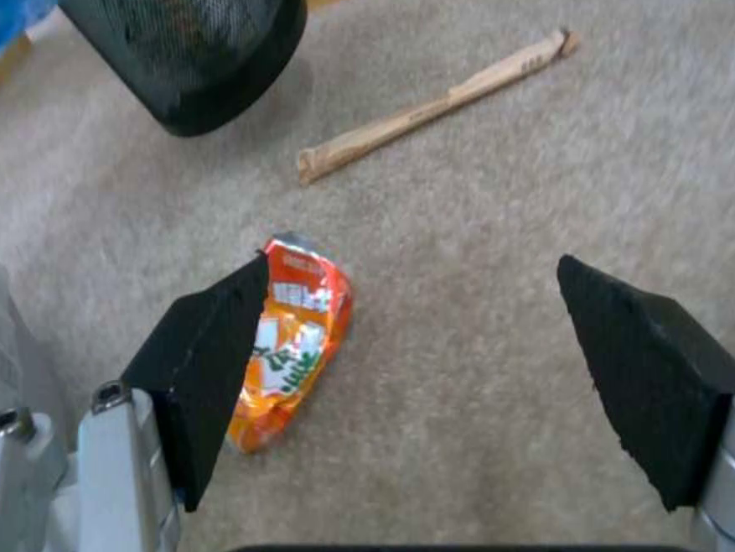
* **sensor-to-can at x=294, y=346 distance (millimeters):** 248
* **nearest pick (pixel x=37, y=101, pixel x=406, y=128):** pixel x=406, y=128
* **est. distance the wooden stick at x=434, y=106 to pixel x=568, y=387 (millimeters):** 223
